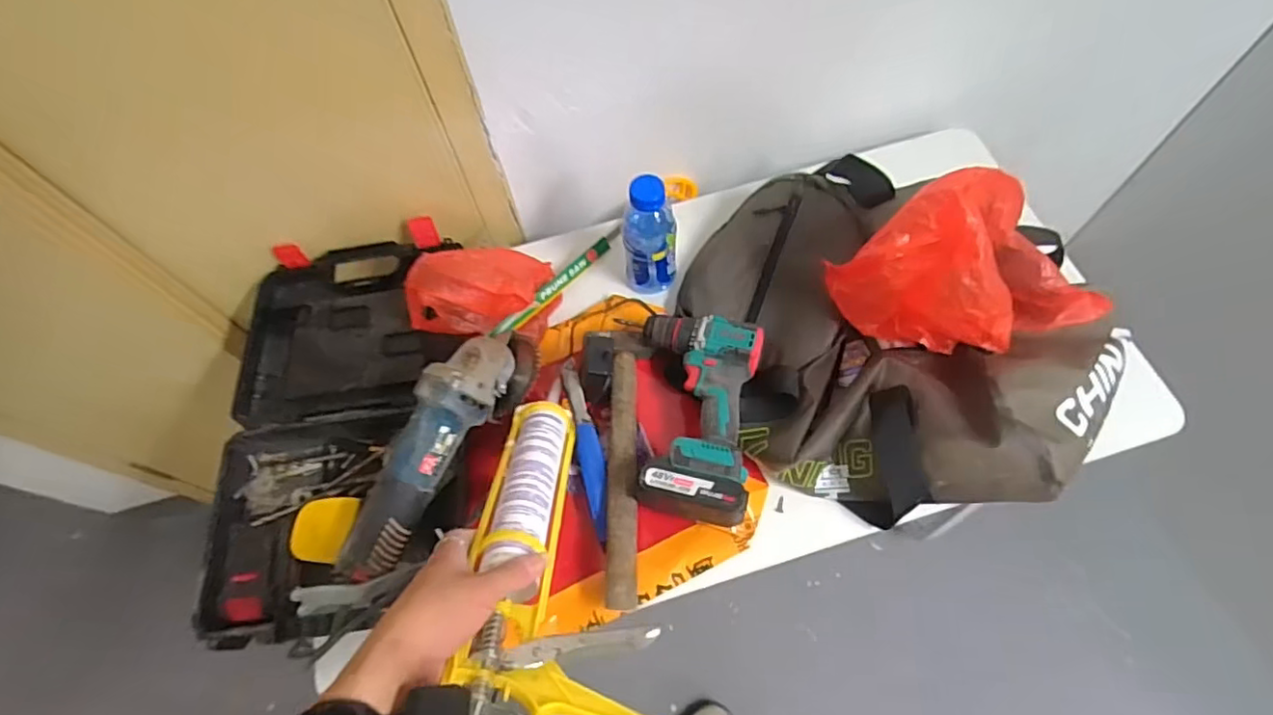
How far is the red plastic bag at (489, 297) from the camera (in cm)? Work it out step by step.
Edges: (403, 287), (560, 296)
Actual size ~ 19.1 cm
Size in the image = sqrt((560 - 403)**2 + (296 - 287)**2) = 157 px
Focal length ~ 620 px
Distance = focal length * actual size / size in the image = 620 * 19.1 / 157 = 75.4 cm
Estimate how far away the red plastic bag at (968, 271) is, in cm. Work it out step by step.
Edges: (847, 321), (1023, 187)
Actual size ~ 22.0 cm
Size in the image = sqrt((1023 - 847)**2 + (321 - 187)**2) = 221 px
Distance = focal length * actual size / size in the image = 620 * 22.0 / 221 = 61.7 cm
